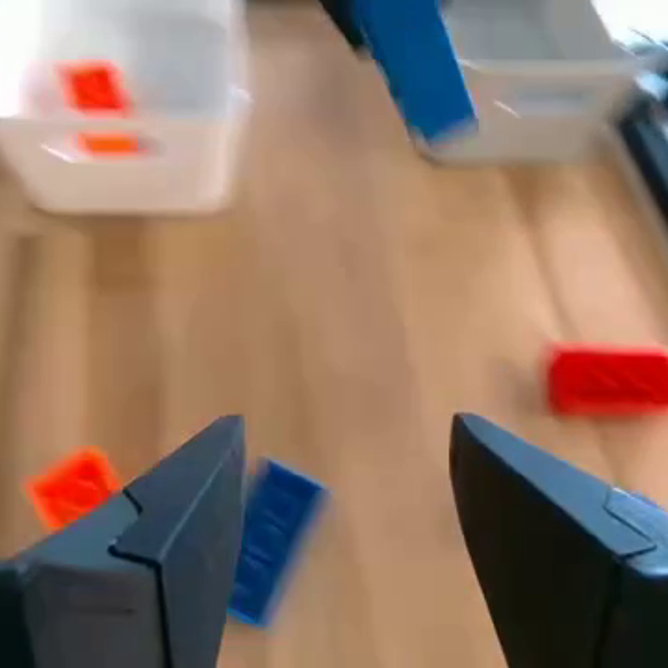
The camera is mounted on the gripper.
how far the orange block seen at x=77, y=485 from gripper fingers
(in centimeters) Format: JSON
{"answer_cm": 19.3}
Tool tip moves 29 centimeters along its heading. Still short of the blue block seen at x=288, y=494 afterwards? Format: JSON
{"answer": false}
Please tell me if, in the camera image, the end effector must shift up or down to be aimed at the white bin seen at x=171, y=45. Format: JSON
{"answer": "up"}
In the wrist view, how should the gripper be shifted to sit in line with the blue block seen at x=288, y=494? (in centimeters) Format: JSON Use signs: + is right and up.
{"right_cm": -1.5, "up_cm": -10.6}
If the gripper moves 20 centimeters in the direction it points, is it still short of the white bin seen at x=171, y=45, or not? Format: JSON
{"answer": true}
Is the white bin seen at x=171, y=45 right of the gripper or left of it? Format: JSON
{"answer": "left"}
